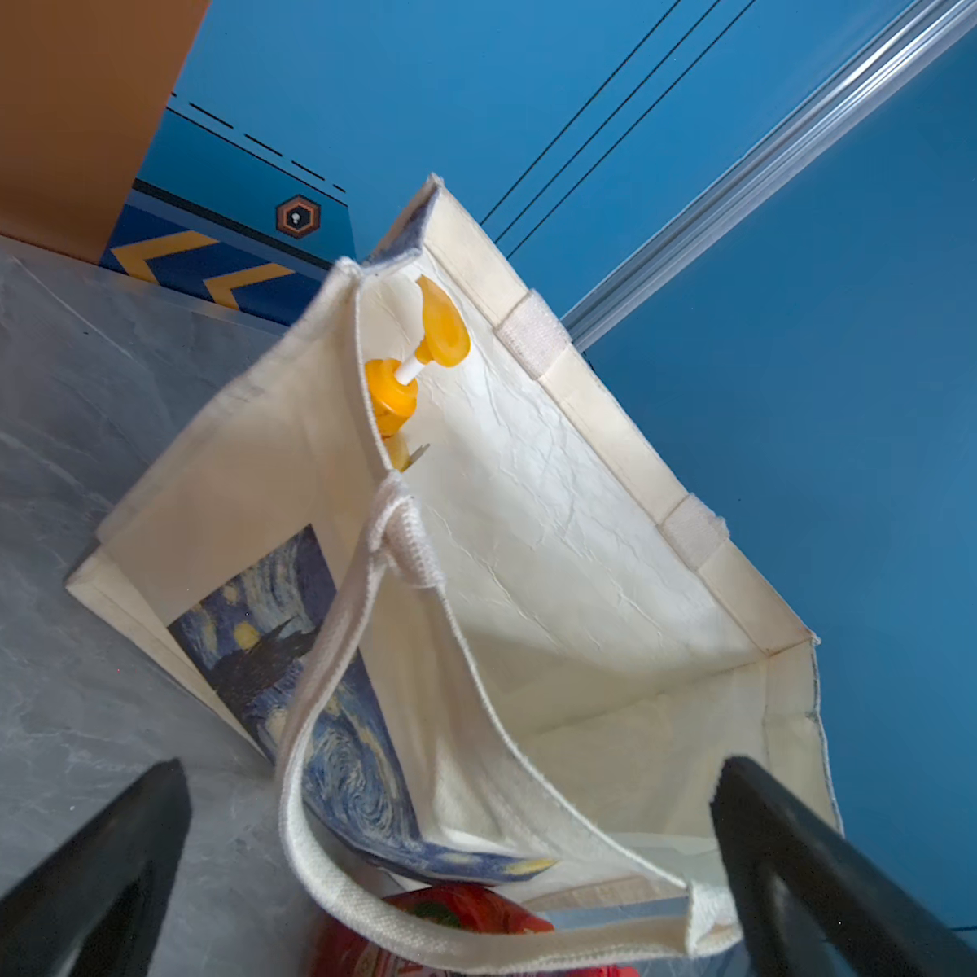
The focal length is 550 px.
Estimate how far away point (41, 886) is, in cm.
6.5
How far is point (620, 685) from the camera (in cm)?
41.7
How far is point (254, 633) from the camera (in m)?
0.26
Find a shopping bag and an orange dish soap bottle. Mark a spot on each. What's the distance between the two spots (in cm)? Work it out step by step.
Shopping bag: pixel (498, 646), depth ~ 45.7 cm
Orange dish soap bottle: pixel (444, 348), depth ~ 26.8 cm
Gap in the image plane ~ 19.5 cm
Depth gap = 45.7 - 26.8 = 18.9 cm
Straight-line distance = sqrt(gap in the image plane**2 + depth gap**2) = sqrt(19.5**2 + 18.9**2) = 27.2 cm
